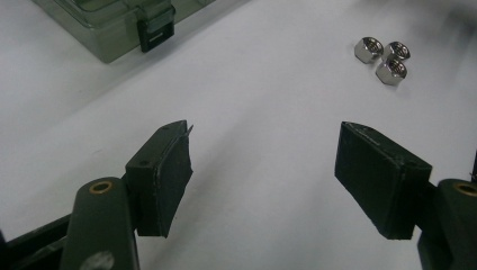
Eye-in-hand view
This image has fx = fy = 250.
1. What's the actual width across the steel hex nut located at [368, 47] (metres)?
0.02 metres.
